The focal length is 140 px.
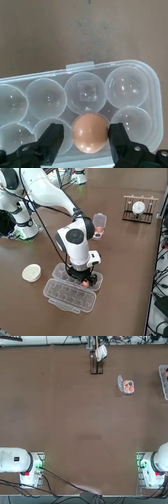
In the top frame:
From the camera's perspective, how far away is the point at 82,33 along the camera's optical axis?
177 millimetres

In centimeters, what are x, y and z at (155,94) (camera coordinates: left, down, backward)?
(-7.7, 1.1, -14.0)

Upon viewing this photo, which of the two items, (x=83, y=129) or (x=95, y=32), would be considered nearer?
(x=83, y=129)

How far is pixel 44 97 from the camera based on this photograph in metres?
0.17

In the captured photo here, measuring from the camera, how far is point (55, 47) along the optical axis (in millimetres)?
182

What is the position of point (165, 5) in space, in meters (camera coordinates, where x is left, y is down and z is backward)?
(-0.103, -0.100, -0.163)

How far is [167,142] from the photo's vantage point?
0.586ft

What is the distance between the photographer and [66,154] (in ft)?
0.56

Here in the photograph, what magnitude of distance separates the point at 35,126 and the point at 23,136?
25 mm

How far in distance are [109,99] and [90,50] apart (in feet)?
0.23

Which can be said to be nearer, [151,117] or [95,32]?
[151,117]

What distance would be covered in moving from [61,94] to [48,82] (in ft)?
0.07

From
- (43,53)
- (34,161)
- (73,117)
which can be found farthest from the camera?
(43,53)

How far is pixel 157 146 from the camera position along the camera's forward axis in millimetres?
141

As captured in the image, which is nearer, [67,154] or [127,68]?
[127,68]

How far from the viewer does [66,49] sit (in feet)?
0.59

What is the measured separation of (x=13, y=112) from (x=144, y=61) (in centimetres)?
18.1

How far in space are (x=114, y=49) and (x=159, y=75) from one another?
7.0 centimetres

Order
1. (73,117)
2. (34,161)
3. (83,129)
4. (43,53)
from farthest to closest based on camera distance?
(43,53), (73,117), (83,129), (34,161)

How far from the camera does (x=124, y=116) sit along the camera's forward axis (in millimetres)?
164

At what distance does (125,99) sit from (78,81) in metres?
0.06

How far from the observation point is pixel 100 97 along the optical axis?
6.36 inches

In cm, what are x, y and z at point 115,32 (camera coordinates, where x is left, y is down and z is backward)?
(-4.1, -6.6, -17.2)
